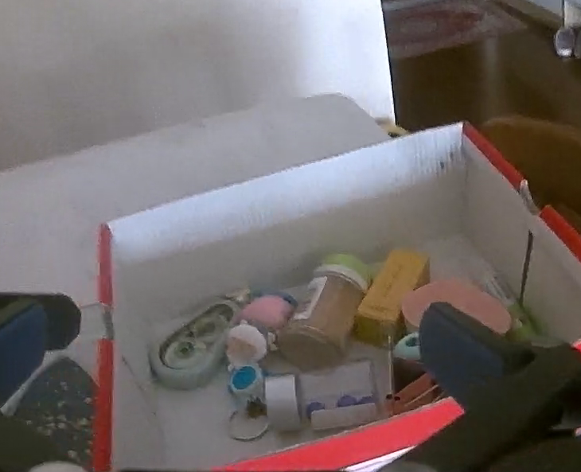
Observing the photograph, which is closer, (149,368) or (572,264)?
(572,264)

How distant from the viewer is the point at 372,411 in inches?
13.23

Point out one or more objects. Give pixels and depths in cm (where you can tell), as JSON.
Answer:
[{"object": "green-lidded jar", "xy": [324, 315], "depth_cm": 37.7}, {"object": "silver-capped tube", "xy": [320, 403], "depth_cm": 34.2}, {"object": "yellow carton", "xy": [391, 291], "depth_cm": 39.1}, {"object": "pink dish", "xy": [463, 303]}]

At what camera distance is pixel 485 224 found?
409mm

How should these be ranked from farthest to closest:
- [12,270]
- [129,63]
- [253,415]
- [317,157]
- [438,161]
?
[129,63], [317,157], [12,270], [438,161], [253,415]

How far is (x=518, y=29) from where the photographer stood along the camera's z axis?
245.2 cm

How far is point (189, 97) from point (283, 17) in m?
0.285

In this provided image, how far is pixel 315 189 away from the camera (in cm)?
41.1

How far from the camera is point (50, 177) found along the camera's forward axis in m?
0.658

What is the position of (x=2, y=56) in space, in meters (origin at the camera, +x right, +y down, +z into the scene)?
(-0.631, -0.387, 1.155)

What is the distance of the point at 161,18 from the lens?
1.202 metres

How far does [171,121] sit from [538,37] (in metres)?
1.807

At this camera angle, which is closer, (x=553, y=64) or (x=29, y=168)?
(x=29, y=168)

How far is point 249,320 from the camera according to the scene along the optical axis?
393 mm

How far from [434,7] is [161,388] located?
2.745 metres

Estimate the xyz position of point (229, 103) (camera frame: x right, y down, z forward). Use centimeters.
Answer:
(-14.1, -31.0, 135.9)

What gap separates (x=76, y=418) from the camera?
1.272 feet

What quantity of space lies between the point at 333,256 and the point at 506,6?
269.9 cm
